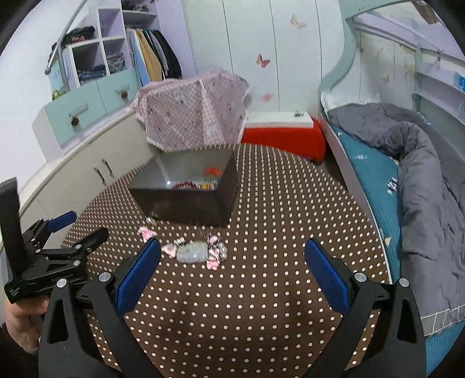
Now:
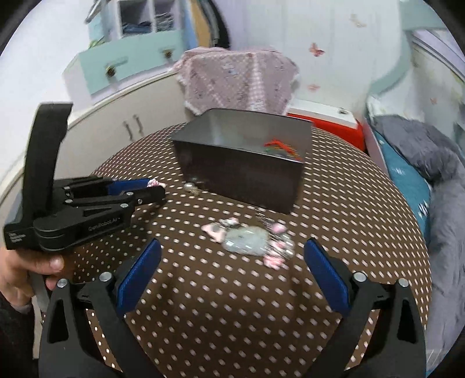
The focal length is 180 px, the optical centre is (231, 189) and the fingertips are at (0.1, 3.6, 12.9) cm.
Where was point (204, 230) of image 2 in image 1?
[162, 250]
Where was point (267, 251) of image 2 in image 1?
[207, 257]
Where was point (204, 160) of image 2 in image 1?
[155, 200]
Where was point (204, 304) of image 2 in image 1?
[169, 302]
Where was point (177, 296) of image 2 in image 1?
[151, 300]
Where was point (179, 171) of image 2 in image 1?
[140, 209]
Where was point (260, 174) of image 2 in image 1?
[192, 203]
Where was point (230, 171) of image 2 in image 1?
[174, 204]
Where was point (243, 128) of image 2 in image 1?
[184, 165]
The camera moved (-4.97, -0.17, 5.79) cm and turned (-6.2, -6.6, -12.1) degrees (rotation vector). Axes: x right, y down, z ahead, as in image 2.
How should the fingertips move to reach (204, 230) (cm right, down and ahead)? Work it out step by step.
Same point in image 1: (162, 250)
Lens distortion: too large to triangulate
Depth by eye ≈ 17.2 cm
Right of the camera = (x − centre x) × depth / focal length = (204 − 231) × 17.2 / 180 = -2.6 cm
Down from the camera = (y − centre y) × depth / focal length = (230 − 189) × 17.2 / 180 = 3.9 cm
From the fingertips = (right, down, depth) − fingertips = (-2.6, 3.9, 17.2) − (0.1, 3.6, 12.9) = (-2.7, 0.3, 4.3) cm
Would closing now pinch that exact spot? no
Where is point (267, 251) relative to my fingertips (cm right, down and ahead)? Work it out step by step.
Same point in image 1: (207, 257)
Lens distortion: too large to triangulate
Depth by eye ≈ 14.8 cm
Right of the camera ≈ 3.1 cm
Down from the camera ≈ 5.4 cm
From the fingertips = (right, down, depth) − fingertips = (3.1, 5.4, 14.8) − (0.1, 3.6, 12.9) = (3.0, 1.8, 1.9) cm
Would closing now pinch that exact spot? no
